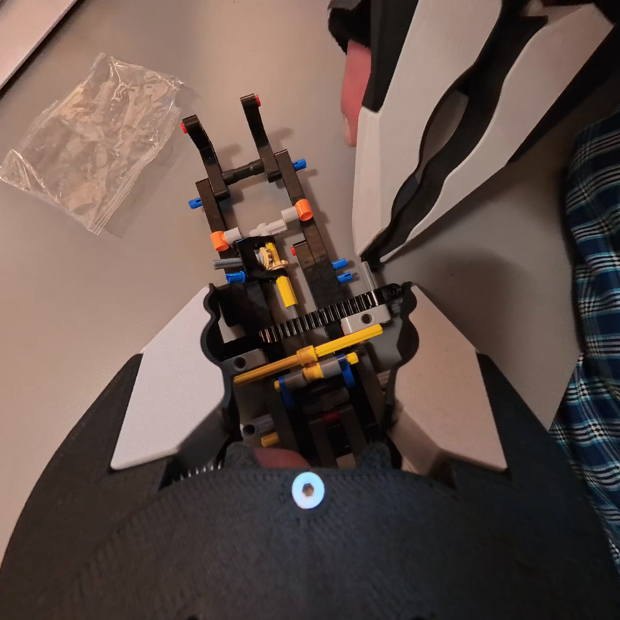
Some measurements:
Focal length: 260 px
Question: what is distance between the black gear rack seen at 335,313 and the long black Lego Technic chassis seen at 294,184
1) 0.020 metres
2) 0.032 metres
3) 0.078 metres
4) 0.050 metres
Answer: 3

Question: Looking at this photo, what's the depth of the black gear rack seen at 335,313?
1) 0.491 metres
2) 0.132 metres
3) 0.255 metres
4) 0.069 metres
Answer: 2

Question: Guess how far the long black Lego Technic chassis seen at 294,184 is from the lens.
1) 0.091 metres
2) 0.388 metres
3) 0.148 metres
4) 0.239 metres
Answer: 3

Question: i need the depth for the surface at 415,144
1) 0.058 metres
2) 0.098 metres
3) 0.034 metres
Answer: 2

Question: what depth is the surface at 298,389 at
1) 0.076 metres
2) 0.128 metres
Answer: 2

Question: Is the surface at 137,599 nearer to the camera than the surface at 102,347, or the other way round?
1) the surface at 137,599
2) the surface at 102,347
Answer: 1

